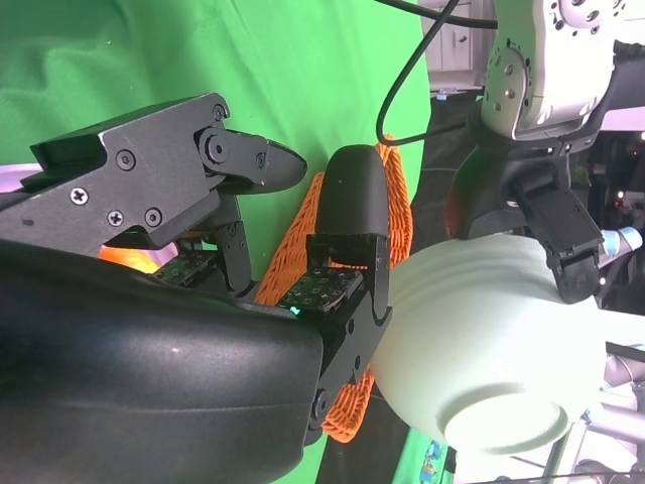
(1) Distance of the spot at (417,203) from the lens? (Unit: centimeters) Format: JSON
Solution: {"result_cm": 109.9}
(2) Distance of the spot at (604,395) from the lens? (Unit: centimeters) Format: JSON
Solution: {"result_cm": 143.7}
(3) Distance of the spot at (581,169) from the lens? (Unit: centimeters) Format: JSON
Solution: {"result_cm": 396.5}
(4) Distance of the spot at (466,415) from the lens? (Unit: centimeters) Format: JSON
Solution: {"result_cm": 26.2}
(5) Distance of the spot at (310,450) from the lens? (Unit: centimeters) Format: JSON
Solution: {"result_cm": 50.5}
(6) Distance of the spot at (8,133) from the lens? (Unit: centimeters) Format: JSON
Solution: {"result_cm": 18.0}
